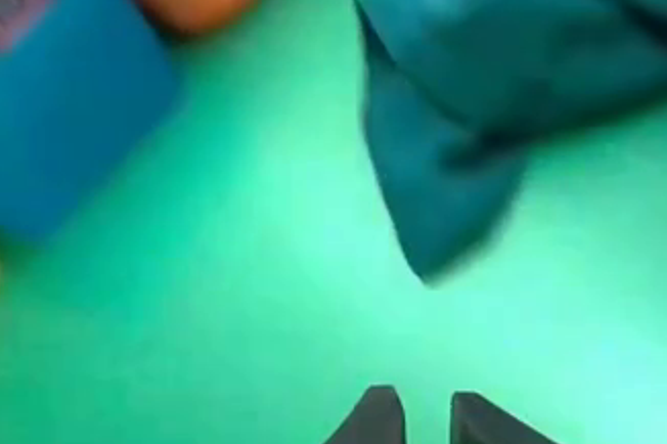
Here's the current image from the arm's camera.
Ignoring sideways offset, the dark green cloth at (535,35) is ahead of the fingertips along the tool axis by 3.4 inches.
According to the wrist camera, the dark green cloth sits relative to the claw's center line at 2.4 inches up.
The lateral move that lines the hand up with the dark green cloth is 1.3 inches right.
